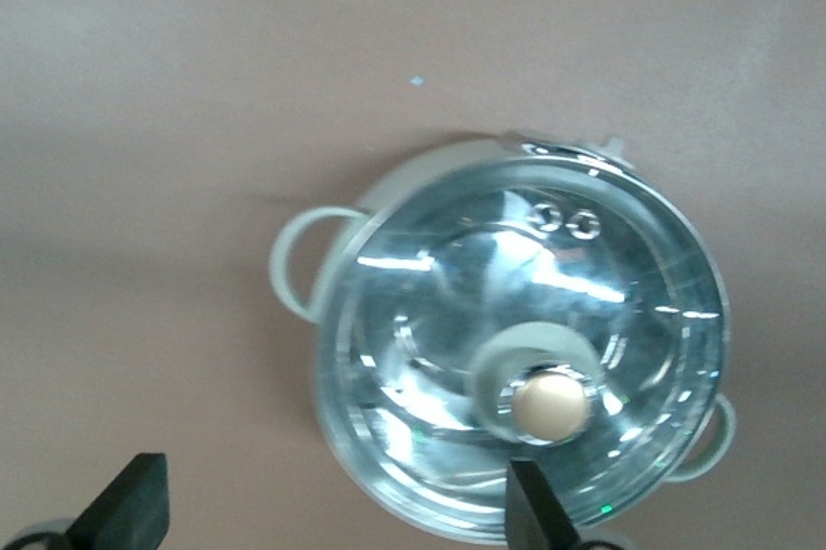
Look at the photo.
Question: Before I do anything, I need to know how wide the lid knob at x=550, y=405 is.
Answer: 3.9cm

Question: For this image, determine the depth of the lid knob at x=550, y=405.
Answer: 27.8cm

